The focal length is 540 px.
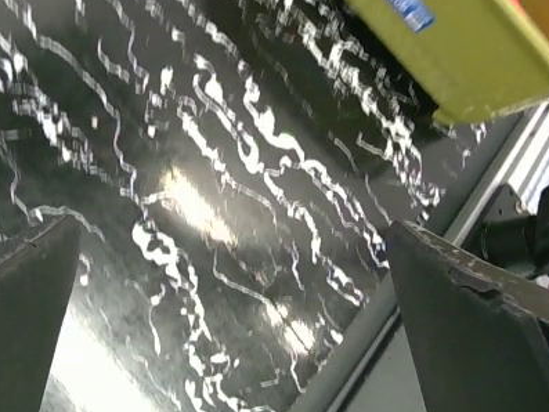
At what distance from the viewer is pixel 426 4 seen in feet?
1.76

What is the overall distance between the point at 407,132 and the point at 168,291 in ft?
1.16

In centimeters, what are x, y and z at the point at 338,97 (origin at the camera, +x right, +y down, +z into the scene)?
(6.9, -11.9, 58.8)

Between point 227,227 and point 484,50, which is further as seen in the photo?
point 484,50

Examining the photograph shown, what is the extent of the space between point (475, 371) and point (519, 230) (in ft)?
1.83

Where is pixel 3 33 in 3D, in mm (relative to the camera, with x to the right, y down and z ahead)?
(-212, -134, 398)

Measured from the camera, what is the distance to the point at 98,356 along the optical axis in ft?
1.28

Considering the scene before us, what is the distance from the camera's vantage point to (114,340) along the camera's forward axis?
0.40m

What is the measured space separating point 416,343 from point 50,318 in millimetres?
88

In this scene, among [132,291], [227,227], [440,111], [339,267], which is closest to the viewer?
[132,291]

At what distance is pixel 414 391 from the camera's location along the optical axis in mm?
544

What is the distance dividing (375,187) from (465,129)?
0.20 metres

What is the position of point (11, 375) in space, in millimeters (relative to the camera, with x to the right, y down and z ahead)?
(-53, 34, 108)

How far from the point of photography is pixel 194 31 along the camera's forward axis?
0.50 metres

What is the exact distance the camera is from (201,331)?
1.436ft

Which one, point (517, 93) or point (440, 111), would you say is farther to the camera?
point (440, 111)

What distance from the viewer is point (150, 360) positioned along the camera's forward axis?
40.9 centimetres

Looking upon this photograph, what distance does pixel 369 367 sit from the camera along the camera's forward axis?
526mm

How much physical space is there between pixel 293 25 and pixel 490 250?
0.34 meters

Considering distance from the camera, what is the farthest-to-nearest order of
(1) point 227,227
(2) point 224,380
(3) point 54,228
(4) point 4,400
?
1. (1) point 227,227
2. (2) point 224,380
3. (3) point 54,228
4. (4) point 4,400

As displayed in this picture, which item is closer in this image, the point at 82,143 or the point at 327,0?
the point at 82,143

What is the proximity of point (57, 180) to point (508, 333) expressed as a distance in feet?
1.22

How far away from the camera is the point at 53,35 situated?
1.382 ft
